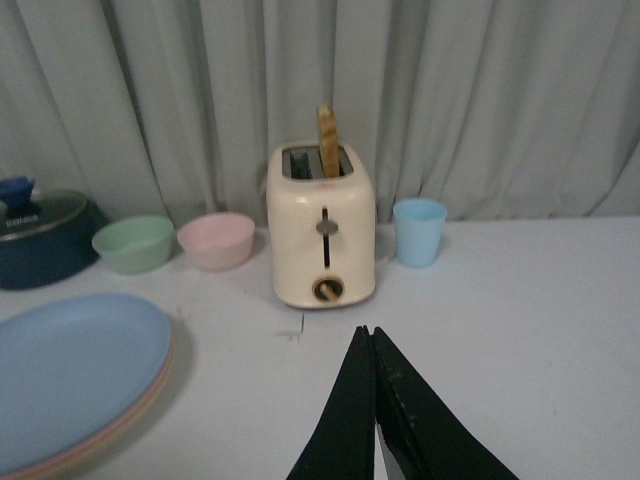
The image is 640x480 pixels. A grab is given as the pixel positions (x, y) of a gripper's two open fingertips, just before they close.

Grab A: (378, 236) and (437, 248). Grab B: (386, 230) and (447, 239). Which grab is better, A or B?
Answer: B

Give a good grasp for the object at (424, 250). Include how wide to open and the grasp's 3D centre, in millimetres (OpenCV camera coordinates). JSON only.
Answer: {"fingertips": [[389, 232], [447, 238]], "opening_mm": 82, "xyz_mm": [140, -14, 575]}

